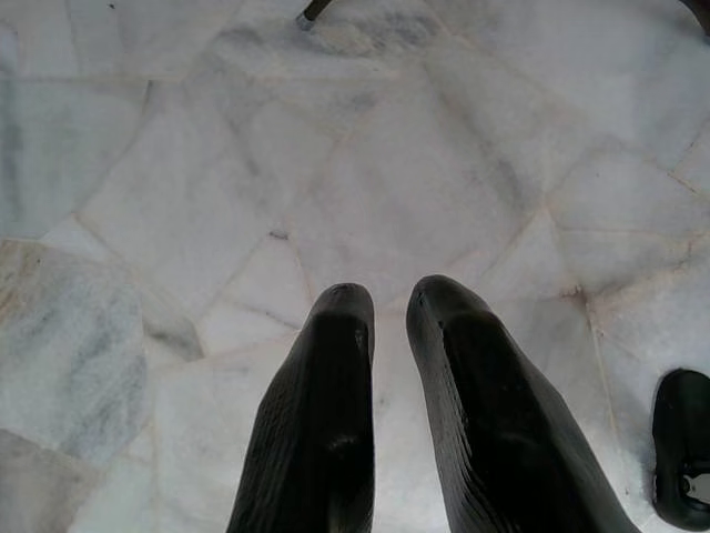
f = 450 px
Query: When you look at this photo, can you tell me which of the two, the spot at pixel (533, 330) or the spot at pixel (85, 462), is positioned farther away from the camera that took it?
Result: The spot at pixel (85, 462).
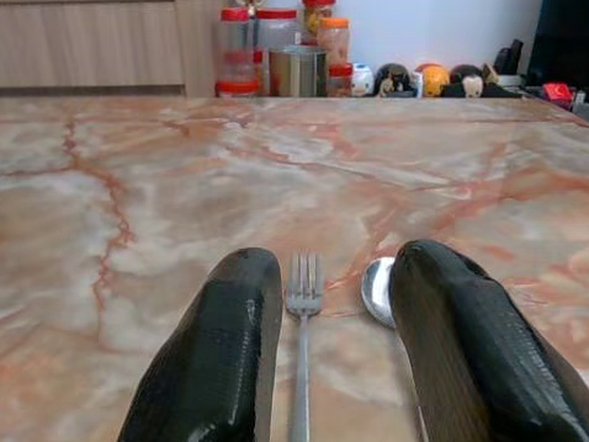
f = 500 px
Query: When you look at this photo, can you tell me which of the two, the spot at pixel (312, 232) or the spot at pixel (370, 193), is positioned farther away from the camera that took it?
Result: The spot at pixel (370, 193).
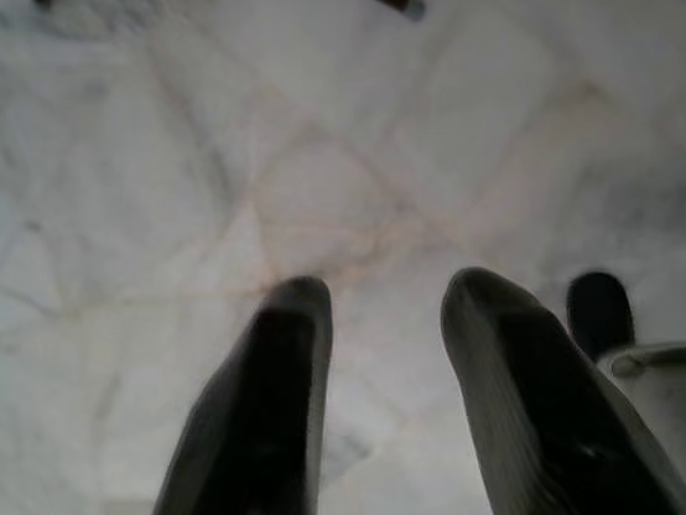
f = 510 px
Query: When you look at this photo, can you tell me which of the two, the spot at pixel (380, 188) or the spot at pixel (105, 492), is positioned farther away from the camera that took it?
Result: The spot at pixel (105, 492).
